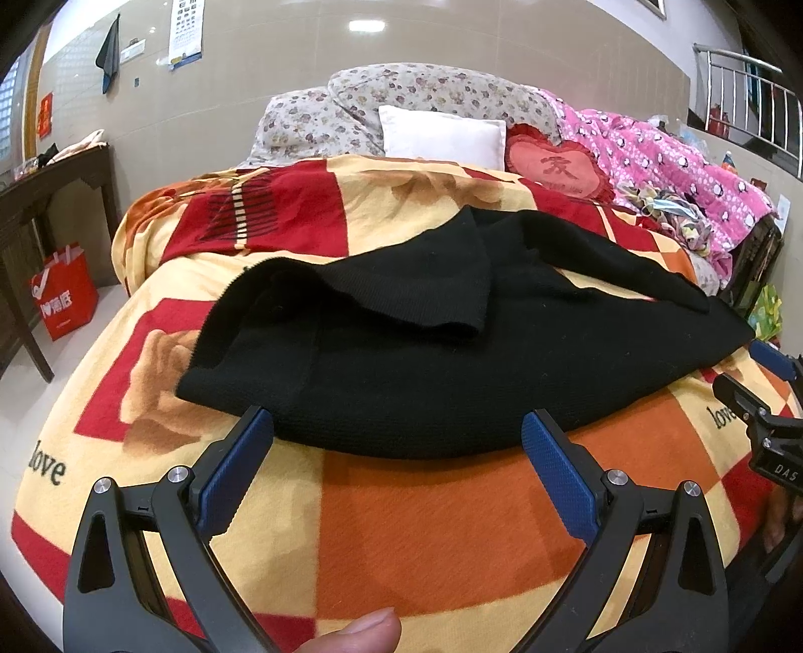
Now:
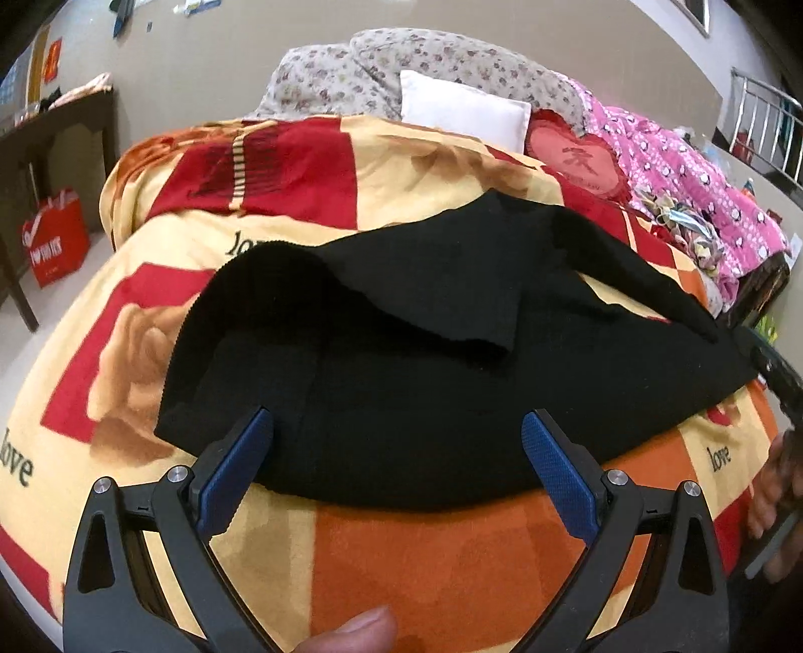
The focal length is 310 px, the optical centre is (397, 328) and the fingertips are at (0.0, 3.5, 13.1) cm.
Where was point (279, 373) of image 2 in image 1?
[284, 367]
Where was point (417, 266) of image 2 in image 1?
[395, 275]
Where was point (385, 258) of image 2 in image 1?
[367, 271]
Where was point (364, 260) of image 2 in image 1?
[350, 271]
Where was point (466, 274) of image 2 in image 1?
[439, 276]
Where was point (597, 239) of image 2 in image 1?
[572, 235]
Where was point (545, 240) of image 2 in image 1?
[516, 242]
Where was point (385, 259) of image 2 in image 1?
[367, 272]
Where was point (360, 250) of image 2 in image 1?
[347, 265]
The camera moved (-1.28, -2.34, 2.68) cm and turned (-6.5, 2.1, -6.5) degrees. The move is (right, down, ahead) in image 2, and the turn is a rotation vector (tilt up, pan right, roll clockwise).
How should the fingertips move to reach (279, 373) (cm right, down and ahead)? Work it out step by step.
In image 1: (284, 367)
Lens distortion: small
With the camera's turn undone = (284, 367) rotated by (6.5, -2.1, 6.5) degrees = (270, 318)
Disparity in y = 318 - 373 = -55 px
Pixels from centre = 318 - 328 = -10 px
Depth = (focal length * move down - pixels from centre * move ahead) / disparity = (310 * (-2.34) - (-10) * 2.68) / (-55) = (-725.4 - (-26.8)) / (-55) = -698.6 / (-55) = 12.7 cm
Right of the camera ~ -5.1 cm
Down from the camera ~ 2.0 cm
Offset = (right, down, depth) - fingertips = (-5.1, 2.0, 12.7) - (0.0, 3.5, 13.1) = (-5.1, -1.5, -0.4) cm
Between the fingers? no
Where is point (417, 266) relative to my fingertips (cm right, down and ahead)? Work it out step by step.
In image 1: (395, 275)
Lens distortion: small
With the camera's turn undone = (395, 275) rotated by (6.5, -2.1, 6.5) degrees = (392, 237)
Disparity in y = 237 - 266 = -29 px
Pixels from centre = 237 - 328 = -91 px
Depth = (focal length * move down - pixels from centre * move ahead) / disparity = (310 * (-2.34) - (-91) * 2.68) / (-29) = (-725.4 - (-243.88)) / (-29) = -481.52 / (-29) = 16.6 cm
Right of the camera = (x - centre x) * depth / focal length = (417 - 397) * 16.6 / 310 = 1.1 cm
Down from the camera = (y - centre y) * depth / focal length = (266 - 328) * 16.6 / 310 = -3.3 cm
Offset = (right, down, depth) - fingertips = (1.1, -3.3, 16.6) - (0.0, 3.5, 13.1) = (1.1, -6.8, 3.5) cm
Between the fingers? no
